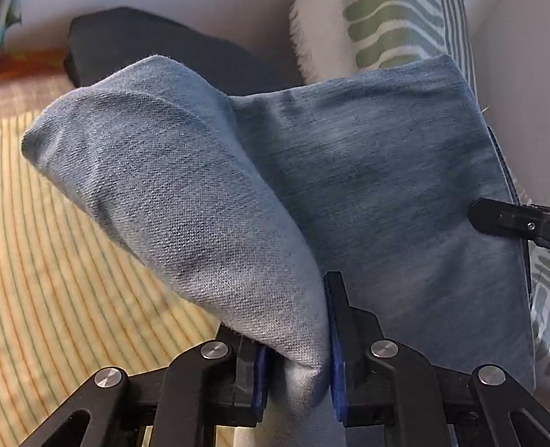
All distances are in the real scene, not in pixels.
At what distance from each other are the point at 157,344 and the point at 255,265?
0.596 ft

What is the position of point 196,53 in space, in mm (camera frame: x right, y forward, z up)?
(-105, 419, 218)

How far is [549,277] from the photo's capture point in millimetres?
753

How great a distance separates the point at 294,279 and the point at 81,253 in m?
0.220

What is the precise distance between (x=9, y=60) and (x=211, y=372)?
0.496 metres

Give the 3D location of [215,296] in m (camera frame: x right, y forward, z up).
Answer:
(-0.014, 0.084, -0.018)

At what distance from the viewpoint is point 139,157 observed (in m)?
0.084

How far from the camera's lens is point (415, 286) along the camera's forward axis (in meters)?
0.148

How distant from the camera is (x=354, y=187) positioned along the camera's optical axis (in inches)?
6.09

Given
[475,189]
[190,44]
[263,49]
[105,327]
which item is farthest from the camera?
[263,49]

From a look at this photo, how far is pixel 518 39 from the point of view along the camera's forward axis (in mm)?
874

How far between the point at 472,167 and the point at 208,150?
142 mm

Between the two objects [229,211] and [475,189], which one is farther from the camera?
[475,189]

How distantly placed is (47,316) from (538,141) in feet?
4.463

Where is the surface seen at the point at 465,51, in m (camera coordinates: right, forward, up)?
(0.550, 0.834, 0.492)

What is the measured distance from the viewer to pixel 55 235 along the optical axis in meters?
0.242

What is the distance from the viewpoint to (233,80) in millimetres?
412

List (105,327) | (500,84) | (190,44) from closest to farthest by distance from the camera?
(105,327) < (190,44) < (500,84)

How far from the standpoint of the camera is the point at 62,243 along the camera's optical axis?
0.795 feet

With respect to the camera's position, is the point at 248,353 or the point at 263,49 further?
the point at 263,49

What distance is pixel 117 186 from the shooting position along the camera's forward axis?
0.082m

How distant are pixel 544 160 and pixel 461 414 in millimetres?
1305

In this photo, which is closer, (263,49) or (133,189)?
(133,189)
